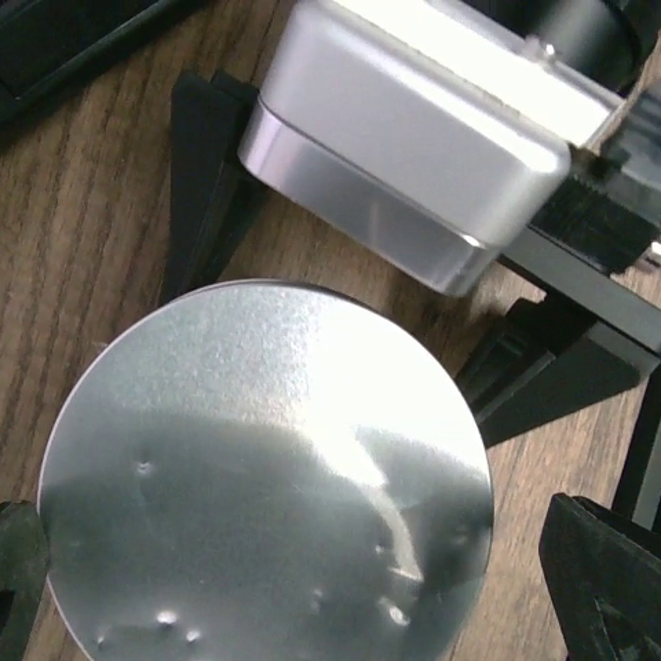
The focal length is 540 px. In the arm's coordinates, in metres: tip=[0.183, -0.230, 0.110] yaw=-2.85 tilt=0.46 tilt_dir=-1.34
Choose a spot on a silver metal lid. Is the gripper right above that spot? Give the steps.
Silver metal lid: pixel (265, 481)
Spot straight below the gripper: (293, 528)
Error right in the picture ≈ -0.005 m
Error up in the picture ≈ 0.009 m
Picture right, in the arm's axes = (cos(yaw), sin(yaw)) = (cos(-2.85), sin(-2.85)) = (-0.958, -0.287)
Picture up, in the arm's axes = (-sin(yaw), cos(yaw)) = (0.287, -0.958)
Move = error right × picture right + error up × picture up = -0.005 × (-0.958, -0.287) + 0.009 × (0.287, -0.958) = (0.007, -0.007) m
Target = tip + move = (0.183, -0.230) + (0.007, -0.007) = (0.190, -0.237) m
Length of the move = √(0.007² + (-0.007)²) = 0.010 m
Lined up (within 0.02 m)? 0.010 < 0.02, so yes
